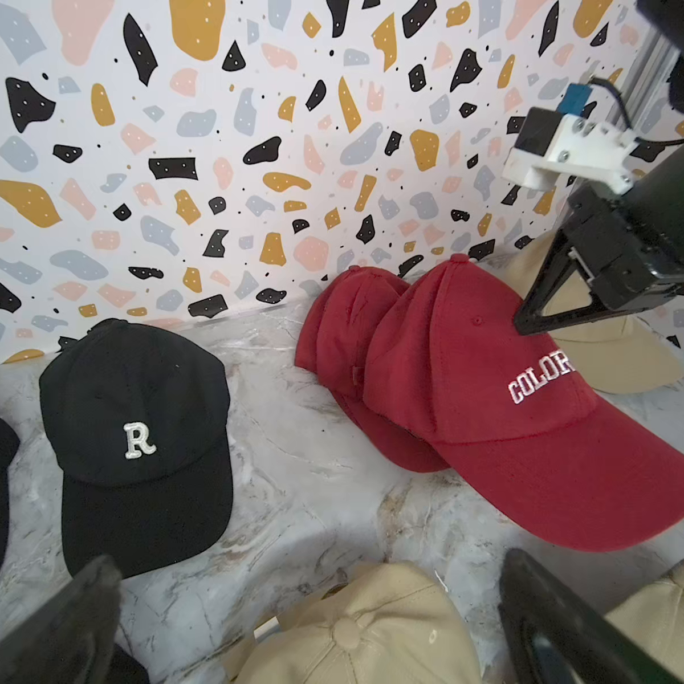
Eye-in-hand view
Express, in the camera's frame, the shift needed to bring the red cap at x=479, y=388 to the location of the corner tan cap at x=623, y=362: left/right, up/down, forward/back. Right 28.5 centimetres, then up 1.6 centimetres, then forward 20.9 centimetres.
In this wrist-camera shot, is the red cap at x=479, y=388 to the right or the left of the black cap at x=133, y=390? Right.
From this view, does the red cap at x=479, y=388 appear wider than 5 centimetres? Yep.
